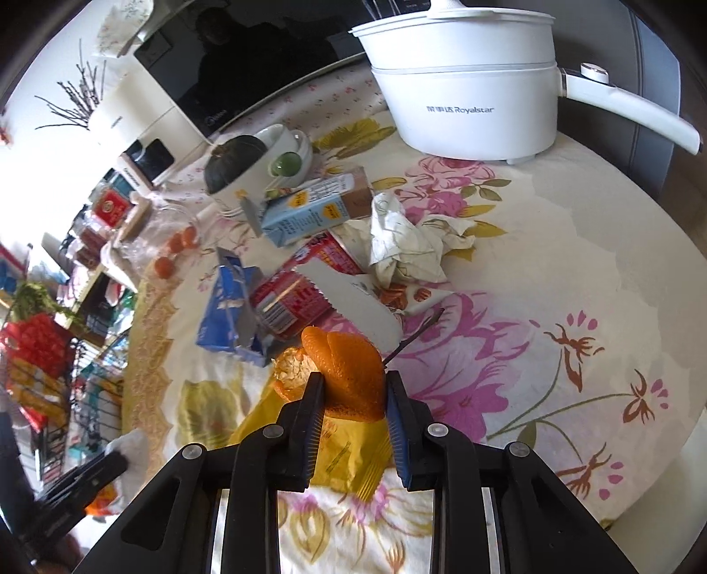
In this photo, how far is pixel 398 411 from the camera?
90mm

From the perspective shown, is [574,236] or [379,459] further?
[574,236]

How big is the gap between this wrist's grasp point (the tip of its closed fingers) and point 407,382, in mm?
57

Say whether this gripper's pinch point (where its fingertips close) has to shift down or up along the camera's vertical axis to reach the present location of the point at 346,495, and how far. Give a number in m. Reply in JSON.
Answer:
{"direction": "down", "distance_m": 0.088}

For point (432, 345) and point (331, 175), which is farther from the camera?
point (331, 175)

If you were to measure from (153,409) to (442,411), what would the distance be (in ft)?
1.136

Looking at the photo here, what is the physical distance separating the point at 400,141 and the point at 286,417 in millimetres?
365

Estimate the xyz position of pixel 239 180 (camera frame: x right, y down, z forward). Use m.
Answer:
(-0.142, -0.159, 0.284)

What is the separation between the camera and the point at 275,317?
7.66 inches

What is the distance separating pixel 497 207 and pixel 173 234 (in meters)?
0.471

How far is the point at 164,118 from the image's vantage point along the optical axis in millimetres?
330

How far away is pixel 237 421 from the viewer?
0.705ft

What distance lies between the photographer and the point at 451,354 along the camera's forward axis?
0.171 m

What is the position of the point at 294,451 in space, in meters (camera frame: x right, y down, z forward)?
(-0.018, 0.042, 0.072)

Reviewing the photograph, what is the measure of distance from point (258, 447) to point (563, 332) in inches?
7.30

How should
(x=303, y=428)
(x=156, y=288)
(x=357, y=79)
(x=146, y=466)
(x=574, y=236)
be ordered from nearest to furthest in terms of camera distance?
(x=303, y=428) → (x=574, y=236) → (x=146, y=466) → (x=357, y=79) → (x=156, y=288)

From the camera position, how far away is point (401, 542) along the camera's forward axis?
12.1cm

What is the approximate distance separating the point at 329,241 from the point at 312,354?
95 millimetres

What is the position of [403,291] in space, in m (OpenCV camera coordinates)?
(0.036, -0.014, 0.200)

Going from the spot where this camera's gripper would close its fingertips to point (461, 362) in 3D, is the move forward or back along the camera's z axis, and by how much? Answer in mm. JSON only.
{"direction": "forward", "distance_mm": 37}

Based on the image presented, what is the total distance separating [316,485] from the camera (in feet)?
0.465

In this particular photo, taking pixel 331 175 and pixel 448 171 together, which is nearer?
pixel 448 171

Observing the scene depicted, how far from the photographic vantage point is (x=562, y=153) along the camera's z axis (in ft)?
0.689

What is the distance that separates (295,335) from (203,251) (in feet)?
0.899

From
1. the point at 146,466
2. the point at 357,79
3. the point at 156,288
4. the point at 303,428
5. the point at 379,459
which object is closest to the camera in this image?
the point at 303,428

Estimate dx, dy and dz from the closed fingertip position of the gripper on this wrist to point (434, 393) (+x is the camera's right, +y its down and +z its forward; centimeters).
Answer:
(4.9, 1.6, 3.4)

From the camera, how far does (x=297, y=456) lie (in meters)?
0.071
